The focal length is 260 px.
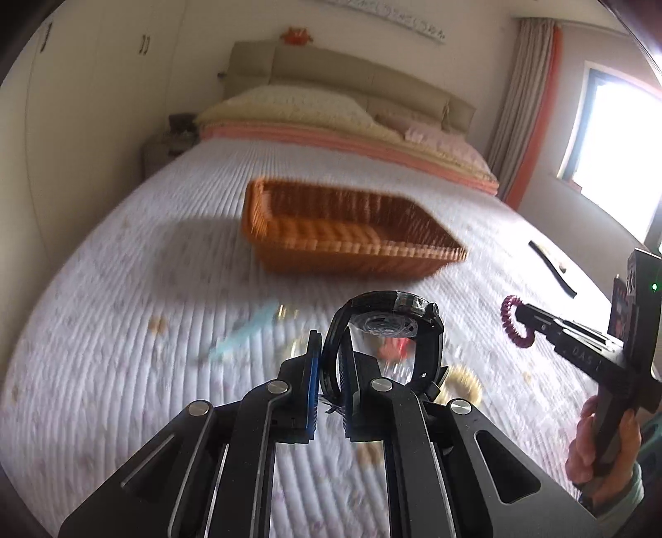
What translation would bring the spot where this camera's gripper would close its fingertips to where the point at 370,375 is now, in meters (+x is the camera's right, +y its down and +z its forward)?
(0.014, 0.001, -0.047)

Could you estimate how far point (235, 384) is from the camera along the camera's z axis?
0.567 feet

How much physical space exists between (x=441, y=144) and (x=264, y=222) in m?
1.27

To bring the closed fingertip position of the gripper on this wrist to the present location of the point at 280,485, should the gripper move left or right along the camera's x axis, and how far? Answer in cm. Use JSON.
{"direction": "left", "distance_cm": 3.3}

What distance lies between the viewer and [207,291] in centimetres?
23.9

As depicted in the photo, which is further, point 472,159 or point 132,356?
point 472,159

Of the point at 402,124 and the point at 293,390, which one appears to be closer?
the point at 293,390

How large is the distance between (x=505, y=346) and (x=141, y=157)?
1.92 m

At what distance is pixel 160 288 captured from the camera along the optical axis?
22.4 centimetres

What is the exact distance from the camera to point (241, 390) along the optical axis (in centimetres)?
17.0

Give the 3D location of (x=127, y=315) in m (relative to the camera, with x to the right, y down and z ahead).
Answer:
(-0.196, 0.040, 0.186)

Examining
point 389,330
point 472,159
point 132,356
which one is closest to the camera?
point 389,330

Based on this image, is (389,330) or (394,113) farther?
(394,113)

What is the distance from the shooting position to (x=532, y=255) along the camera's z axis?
0.62 metres

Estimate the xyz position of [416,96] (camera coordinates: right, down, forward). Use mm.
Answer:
(614, -1286, 1440)

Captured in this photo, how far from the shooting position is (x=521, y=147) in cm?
149.7

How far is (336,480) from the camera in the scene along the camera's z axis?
0.428ft

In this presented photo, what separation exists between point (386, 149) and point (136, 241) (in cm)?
115.6

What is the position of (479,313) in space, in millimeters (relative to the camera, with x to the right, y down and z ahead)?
(210, 56, 315)

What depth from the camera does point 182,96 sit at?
127.4cm

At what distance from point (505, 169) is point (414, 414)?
2450 millimetres

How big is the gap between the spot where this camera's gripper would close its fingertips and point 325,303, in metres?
0.14

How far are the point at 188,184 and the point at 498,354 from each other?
1.987 ft

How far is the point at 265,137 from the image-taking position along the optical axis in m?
0.97

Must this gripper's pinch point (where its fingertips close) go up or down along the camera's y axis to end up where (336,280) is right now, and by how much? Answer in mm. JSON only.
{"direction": "up", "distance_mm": 27}

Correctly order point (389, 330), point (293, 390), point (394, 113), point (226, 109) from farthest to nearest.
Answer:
point (394, 113) → point (226, 109) → point (389, 330) → point (293, 390)

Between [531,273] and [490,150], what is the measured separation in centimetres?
206.0
